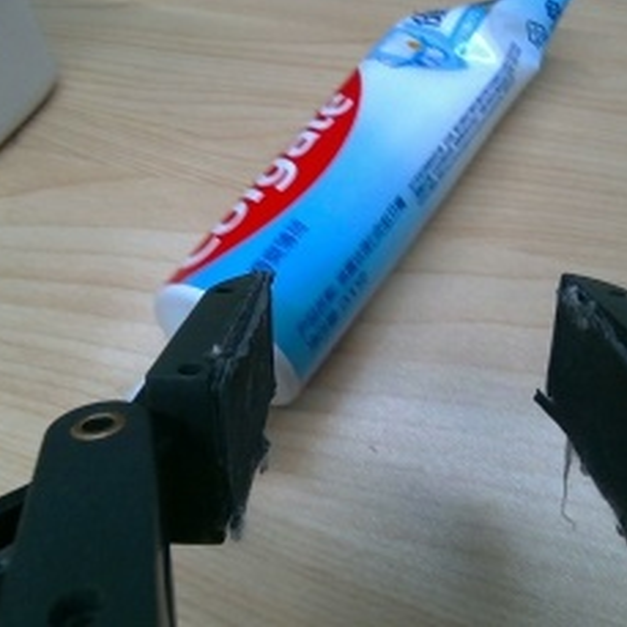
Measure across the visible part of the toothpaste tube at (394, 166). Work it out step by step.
True size ~ 4.1 cm
Edges: (319, 110), (442, 202)
Size in the image = sqrt((442 - 319)**2 + (202 - 110)**2) = 154 px
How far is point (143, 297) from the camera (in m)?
0.166
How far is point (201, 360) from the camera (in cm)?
7.5
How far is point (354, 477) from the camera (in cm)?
13.5
